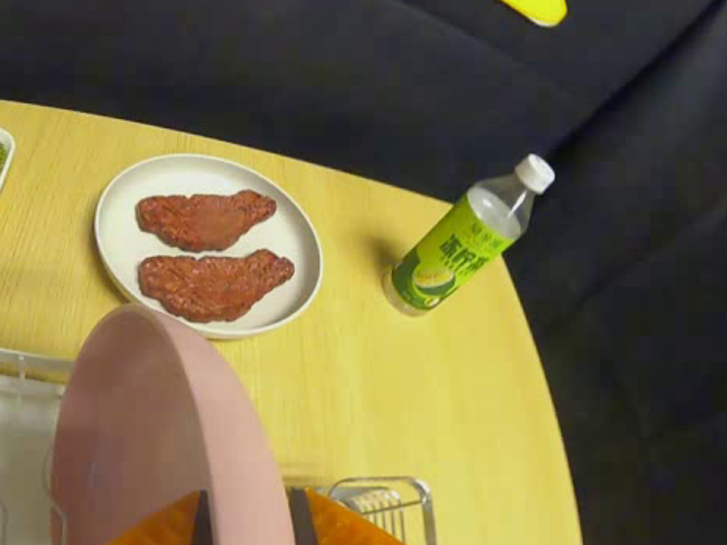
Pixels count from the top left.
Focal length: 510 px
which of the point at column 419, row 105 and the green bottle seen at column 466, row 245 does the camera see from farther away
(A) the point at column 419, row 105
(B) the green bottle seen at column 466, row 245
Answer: A
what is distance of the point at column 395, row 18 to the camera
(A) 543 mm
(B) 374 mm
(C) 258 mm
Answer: A
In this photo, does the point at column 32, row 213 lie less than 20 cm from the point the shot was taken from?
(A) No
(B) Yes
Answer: A
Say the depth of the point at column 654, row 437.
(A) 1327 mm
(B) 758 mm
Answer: B
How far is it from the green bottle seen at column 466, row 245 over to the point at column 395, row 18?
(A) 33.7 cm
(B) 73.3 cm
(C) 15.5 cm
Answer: A
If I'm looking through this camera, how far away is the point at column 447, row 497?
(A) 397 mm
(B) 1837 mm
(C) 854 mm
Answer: A
